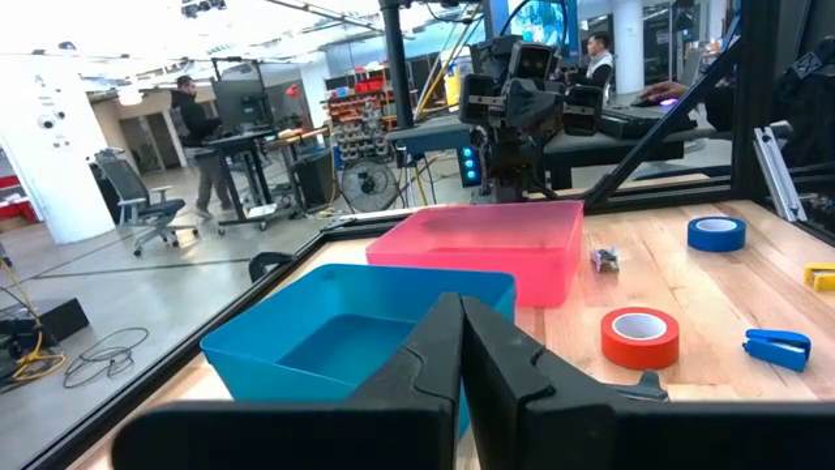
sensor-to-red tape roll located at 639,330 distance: 37 cm
